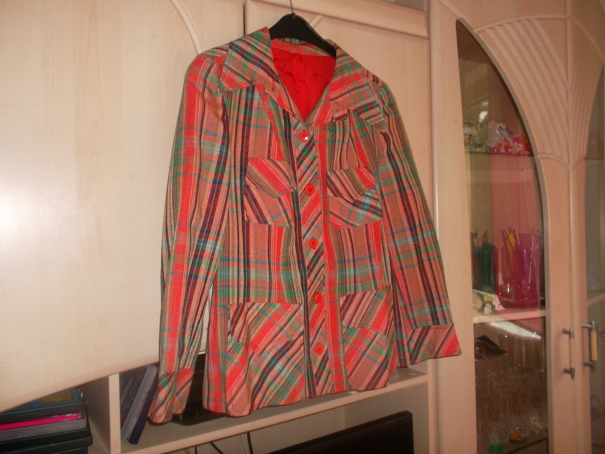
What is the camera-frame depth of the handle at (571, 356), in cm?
119.0
